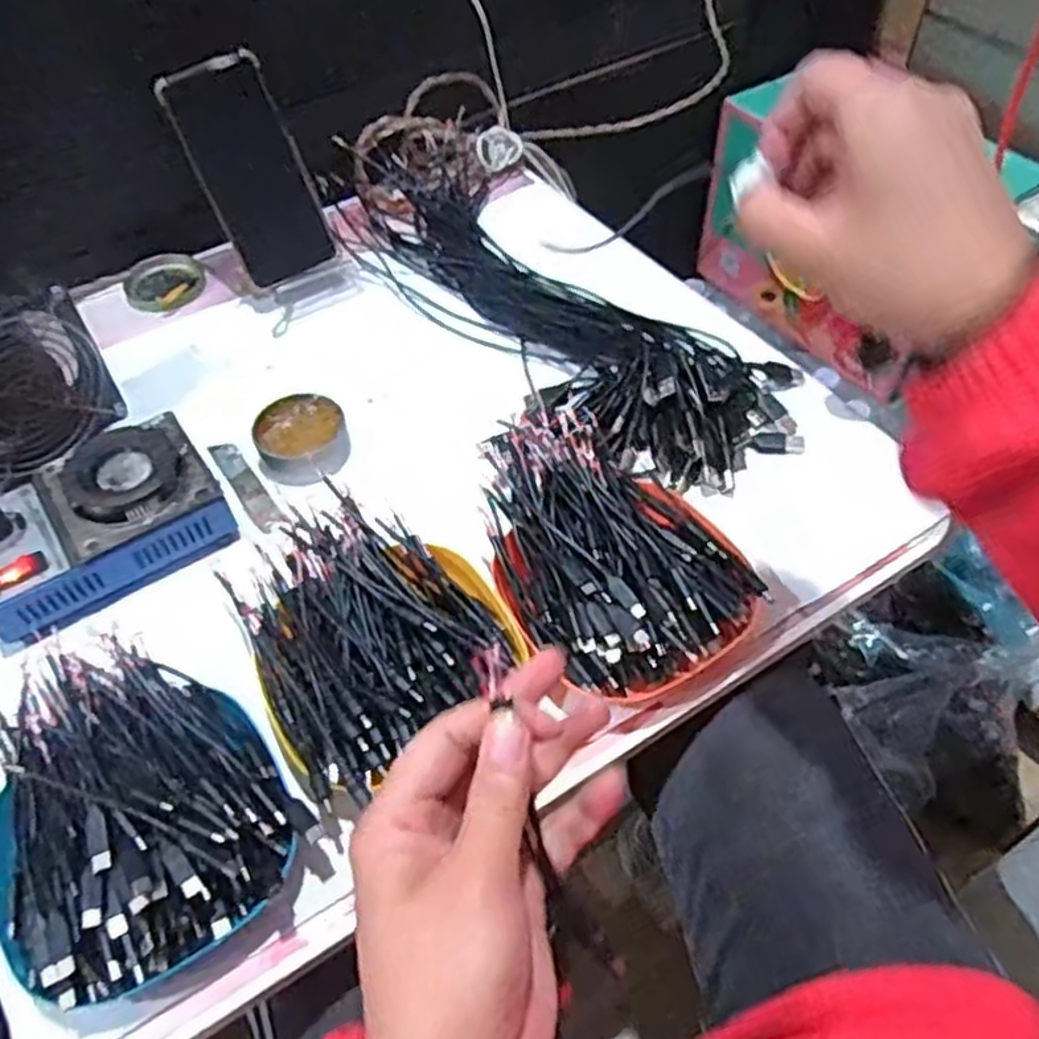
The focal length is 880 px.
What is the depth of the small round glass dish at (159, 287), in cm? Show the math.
Edges: (122, 283), (206, 283)
Physical size across the line of sight ≈ 7.3 cm
Apparent size = 206 − 122 = 84 px
Distance from the camera = focal length × physical size / apparent size = 880 × 7.3 / 84 = 76.5 cm
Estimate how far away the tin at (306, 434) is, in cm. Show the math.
Edges: (251, 438), (349, 438)
Physical size across the line of sight ≈ 6.9 cm
Apparent size = 349 − 251 = 98 px
Distance from the camera = focal length × physical size / apparent size = 880 × 6.9 / 98 = 62.0 cm
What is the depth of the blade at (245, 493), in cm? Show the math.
Edges: (216, 445), (275, 527)
Physical size across the line of sight ≈ 7.0 cm
Apparent size = √((275 − 216)² + (527 − 445)²) = 101 px
Distance from the camera = focal length × physical size / apparent size = 880 × 7.0 / 101 = 61.0 cm
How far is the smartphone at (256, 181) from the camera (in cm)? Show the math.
Edges: (199, 61), (298, 276)
Physical size across the line of sight ≈ 18.9 cm
Apparent size = √((298 − 199)² + (276 − 61)²) = 237 px
Distance from the camera = focal length × physical size / apparent size = 880 × 18.9 / 237 = 70.2 cm
